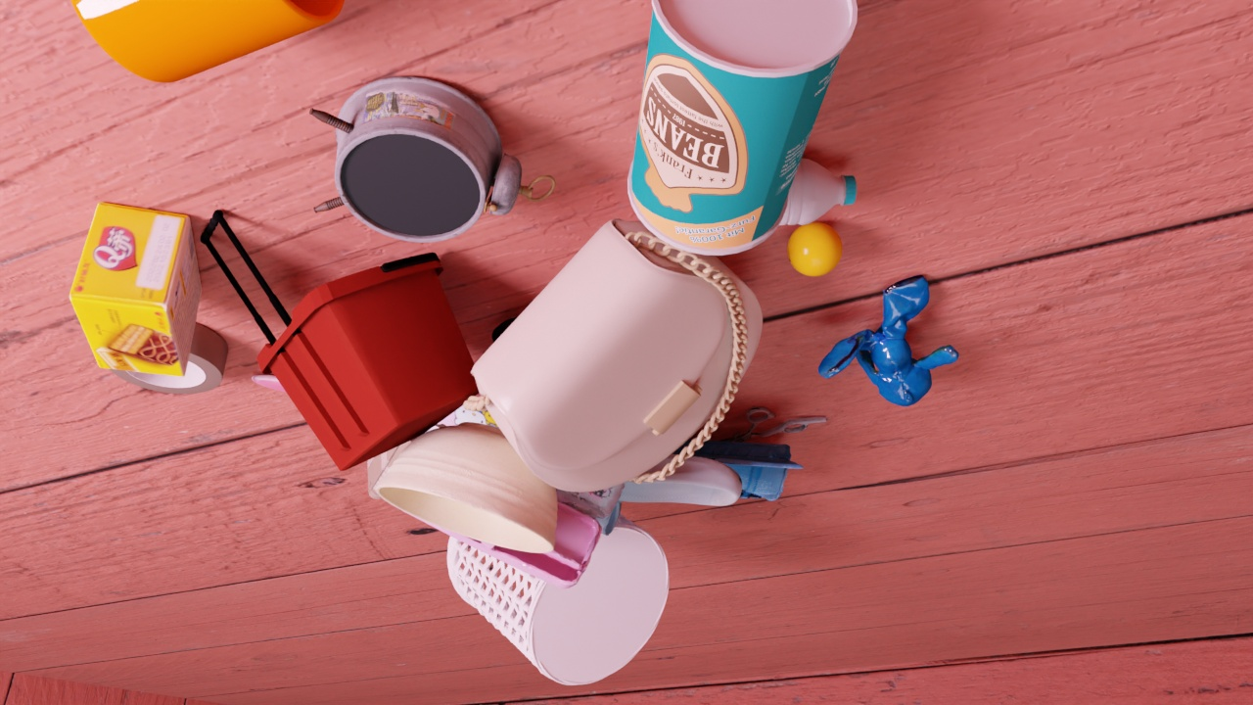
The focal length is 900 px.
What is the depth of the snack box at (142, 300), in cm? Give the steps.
Endpoints: (132, 205), (132, 372)
Actual size ≈ 12.2 cm
Size in pixels = 372 − 205 = 167 px
Distance = focal length × actual size / size in pixels = 900 × 12.2 / 167 = 65.7 cm
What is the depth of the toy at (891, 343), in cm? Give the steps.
Endpoints: (921, 275), (828, 377)
Actual size ≈ 12.4 cm
Size in pixels = √((921 − 828)² + (377 − 275)²) = 138 px
Distance = focal length × actual size / size in pixels = 900 × 12.4 / 138 = 80.9 cm
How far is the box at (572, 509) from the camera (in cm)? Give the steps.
Endpoints: (432, 429), (612, 530)
Actual size ≈ 18.8 cm
Size in pixels = √((612 − 432)² + (530 − 429)²) = 206 px
Distance = focal length × actual size / size in pixels = 900 × 18.8 / 206 = 82.1 cm
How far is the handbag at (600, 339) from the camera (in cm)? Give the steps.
Endpoints: (722, 264), (530, 469)
Actual size ≈ 21.5 cm
Size in pixels = √((722 − 530)² + (469 − 264)²) = 281 px
Distance = focal length × actual size / size in pixels = 900 × 21.5 / 281 = 68.9 cm
